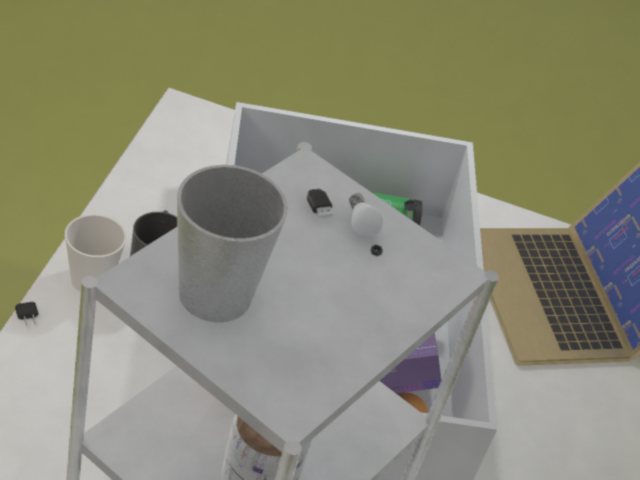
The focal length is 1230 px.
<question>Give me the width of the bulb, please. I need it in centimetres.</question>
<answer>2.5 centimeters.</answer>
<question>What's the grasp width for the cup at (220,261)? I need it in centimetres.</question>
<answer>7.6 centimeters.</answer>
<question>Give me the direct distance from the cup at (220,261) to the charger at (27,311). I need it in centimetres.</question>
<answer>95.2 centimeters.</answer>
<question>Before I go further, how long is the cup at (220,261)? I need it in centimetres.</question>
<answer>12.6 centimeters.</answer>
